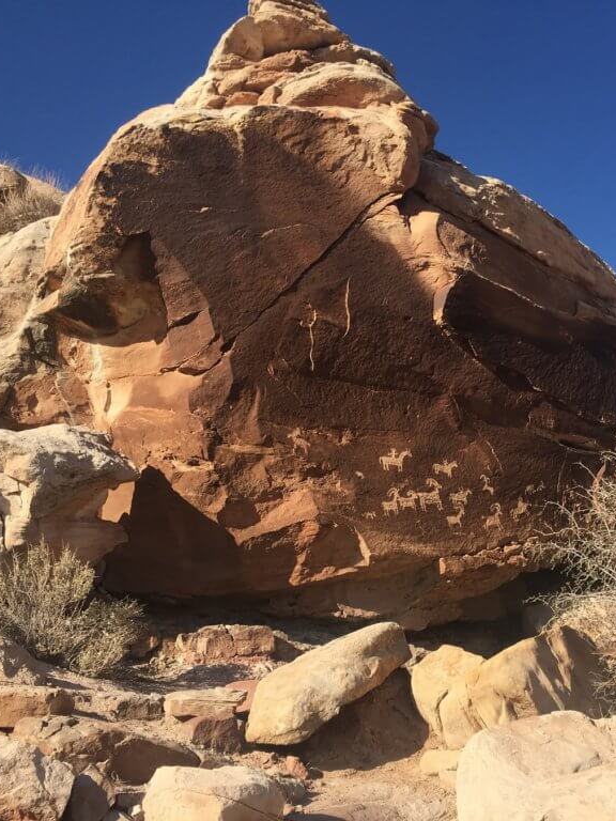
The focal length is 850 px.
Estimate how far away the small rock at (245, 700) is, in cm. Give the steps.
Opposite edges: (243, 680), (243, 715)
True span ≈ 20.2 cm
Span in pixels = 715 − 680 = 35 px
Depth = focal length × true span / span in pixels = 850 × 20.2 / 35 = 490.6 cm
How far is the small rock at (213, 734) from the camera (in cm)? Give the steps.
Opposite edges: (183, 733), (243, 733)
True span ≈ 30.3 cm
Span in pixels = 243 − 183 = 60 px
Depth = focal length × true span / span in pixels = 850 × 30.3 / 60 = 429.2 cm
